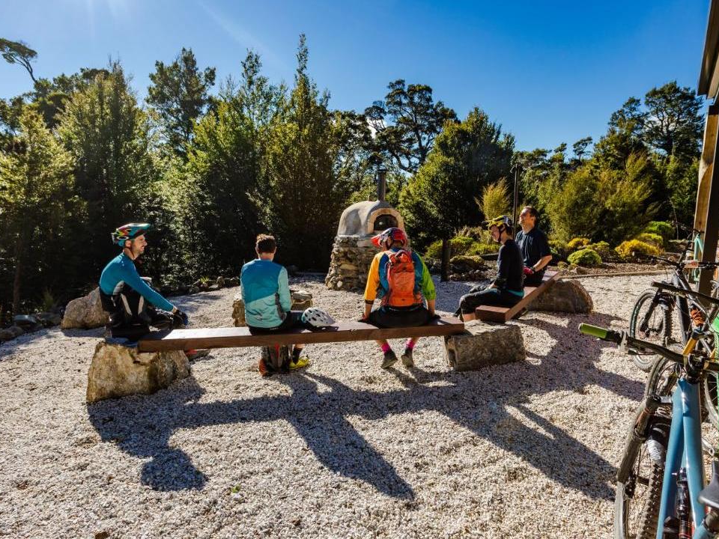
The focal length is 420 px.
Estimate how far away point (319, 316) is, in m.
4.180
